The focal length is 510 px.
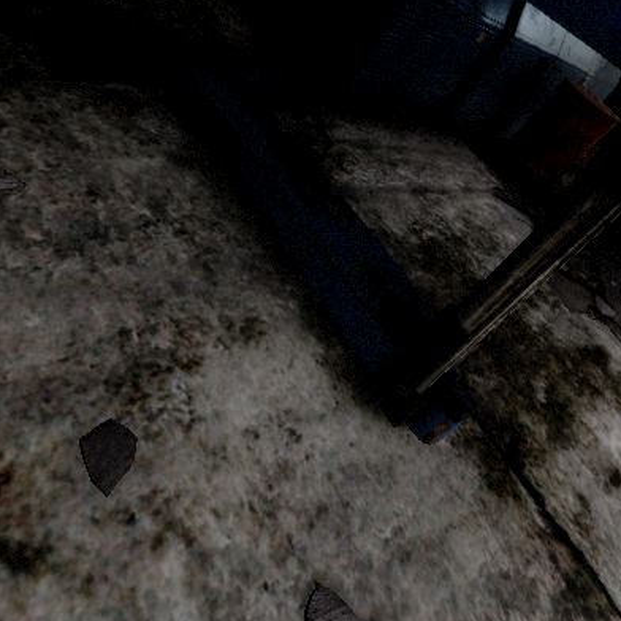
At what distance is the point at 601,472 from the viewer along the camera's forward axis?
2657 millimetres

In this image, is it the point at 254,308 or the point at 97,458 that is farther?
the point at 254,308

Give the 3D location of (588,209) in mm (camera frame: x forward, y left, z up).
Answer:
(1411, -806, 295)

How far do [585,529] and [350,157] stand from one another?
250cm

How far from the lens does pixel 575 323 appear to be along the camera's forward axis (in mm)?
3602

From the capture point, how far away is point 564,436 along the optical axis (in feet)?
8.83

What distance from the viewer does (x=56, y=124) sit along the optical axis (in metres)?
2.21

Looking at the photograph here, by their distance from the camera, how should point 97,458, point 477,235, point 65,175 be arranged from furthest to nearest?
1. point 477,235
2. point 65,175
3. point 97,458

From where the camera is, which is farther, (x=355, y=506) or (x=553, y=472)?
(x=553, y=472)

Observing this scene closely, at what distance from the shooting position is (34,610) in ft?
4.14

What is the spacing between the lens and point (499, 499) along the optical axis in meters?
2.19

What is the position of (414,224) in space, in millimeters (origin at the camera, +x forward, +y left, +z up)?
(3313, -697, 590)

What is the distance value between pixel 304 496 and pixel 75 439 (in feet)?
2.40

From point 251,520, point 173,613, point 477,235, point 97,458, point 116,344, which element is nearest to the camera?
point 173,613

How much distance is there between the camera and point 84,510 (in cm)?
142

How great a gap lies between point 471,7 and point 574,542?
12.1ft

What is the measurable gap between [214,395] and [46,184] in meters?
1.07

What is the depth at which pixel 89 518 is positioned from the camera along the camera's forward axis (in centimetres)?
142

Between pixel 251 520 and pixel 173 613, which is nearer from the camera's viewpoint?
pixel 173 613

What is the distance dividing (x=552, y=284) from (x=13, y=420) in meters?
3.59

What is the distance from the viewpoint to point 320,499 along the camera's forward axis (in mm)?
1780

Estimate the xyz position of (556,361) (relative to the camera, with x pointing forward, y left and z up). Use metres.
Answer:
(3.13, -1.52, -0.30)

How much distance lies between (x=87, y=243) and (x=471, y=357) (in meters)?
1.93
